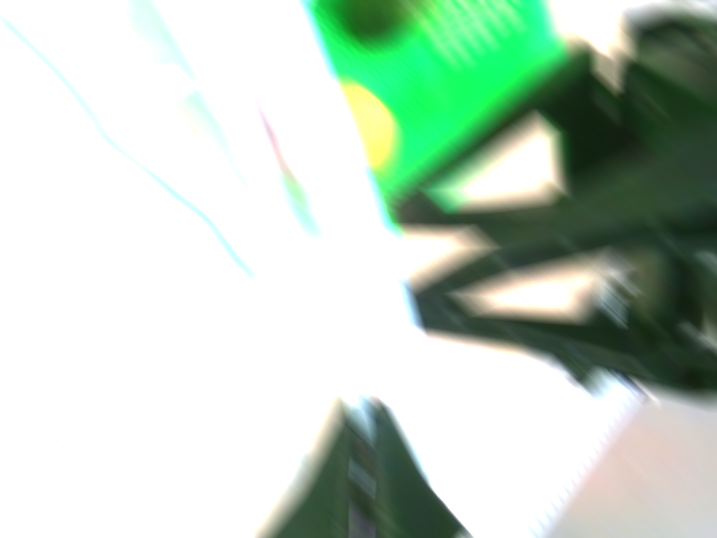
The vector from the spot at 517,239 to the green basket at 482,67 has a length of 30 cm.
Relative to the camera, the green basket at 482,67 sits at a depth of 35 cm.
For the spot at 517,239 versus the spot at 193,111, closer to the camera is the spot at 517,239.
